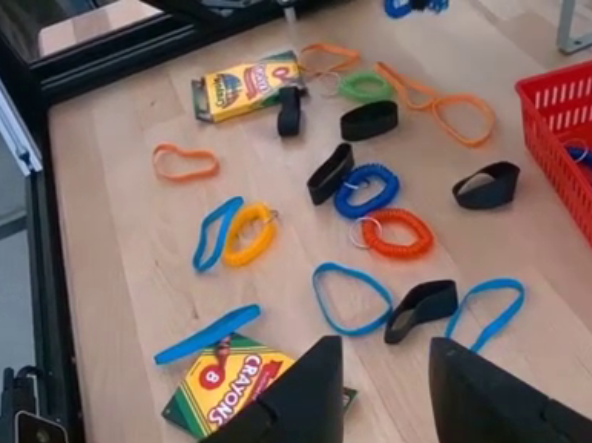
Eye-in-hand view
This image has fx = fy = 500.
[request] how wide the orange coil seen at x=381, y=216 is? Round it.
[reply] 2 inches.
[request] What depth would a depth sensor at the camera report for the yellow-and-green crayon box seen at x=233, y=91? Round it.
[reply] 20 inches.
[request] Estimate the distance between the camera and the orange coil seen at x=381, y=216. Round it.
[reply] 16 inches.
